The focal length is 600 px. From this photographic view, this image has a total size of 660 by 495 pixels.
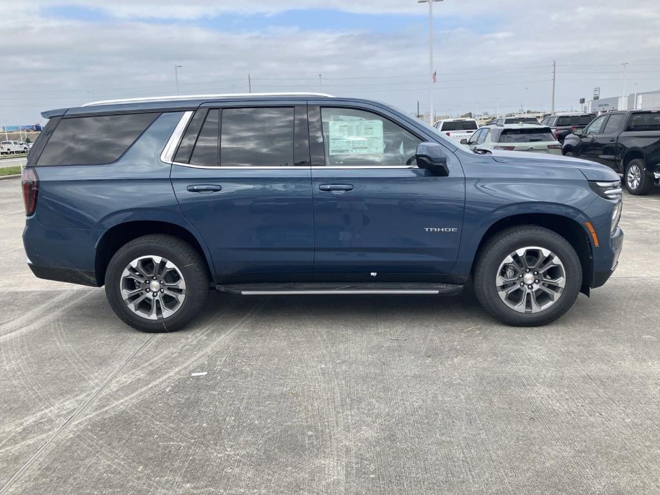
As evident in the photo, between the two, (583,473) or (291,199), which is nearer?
(583,473)

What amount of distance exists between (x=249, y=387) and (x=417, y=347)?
1.35 m

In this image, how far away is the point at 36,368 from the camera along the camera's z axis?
172 inches

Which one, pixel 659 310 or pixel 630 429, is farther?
pixel 659 310

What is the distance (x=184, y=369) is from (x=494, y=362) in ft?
7.16

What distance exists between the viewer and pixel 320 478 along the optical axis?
9.62 feet

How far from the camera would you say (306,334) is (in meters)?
4.93

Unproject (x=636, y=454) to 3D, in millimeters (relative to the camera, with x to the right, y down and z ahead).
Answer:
(1555, 1048, 3068)

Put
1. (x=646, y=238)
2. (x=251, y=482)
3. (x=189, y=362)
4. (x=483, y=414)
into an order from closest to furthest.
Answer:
(x=251, y=482) < (x=483, y=414) < (x=189, y=362) < (x=646, y=238)

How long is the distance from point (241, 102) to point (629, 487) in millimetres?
3816

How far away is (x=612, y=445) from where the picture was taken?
3158 millimetres

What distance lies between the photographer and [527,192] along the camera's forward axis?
4711 mm

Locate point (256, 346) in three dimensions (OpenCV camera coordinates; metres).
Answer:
(-0.56, 0.76, 4.67)

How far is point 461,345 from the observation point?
4602 mm

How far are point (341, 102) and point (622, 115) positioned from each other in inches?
445

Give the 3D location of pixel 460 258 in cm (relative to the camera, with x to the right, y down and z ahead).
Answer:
(104, 9, 484)

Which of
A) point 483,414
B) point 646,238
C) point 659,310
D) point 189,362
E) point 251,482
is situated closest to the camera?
point 251,482

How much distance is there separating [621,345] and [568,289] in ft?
1.85

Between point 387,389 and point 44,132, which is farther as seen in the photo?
point 44,132

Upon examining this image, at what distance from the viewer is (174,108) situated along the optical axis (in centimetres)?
497

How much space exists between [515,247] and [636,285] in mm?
2124

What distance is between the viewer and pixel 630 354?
4.35 m

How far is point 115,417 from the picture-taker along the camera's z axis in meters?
3.58
